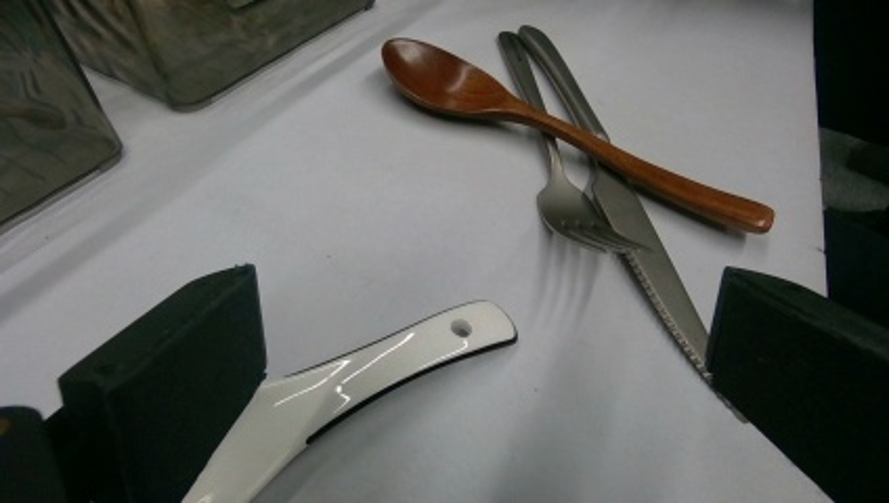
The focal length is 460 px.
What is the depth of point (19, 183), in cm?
15.0
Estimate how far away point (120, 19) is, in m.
0.175
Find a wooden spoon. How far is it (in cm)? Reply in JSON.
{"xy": [449, 86], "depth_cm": 21.0}
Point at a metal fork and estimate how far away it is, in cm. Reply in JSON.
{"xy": [573, 219], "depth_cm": 17.6}
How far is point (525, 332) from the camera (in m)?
0.147
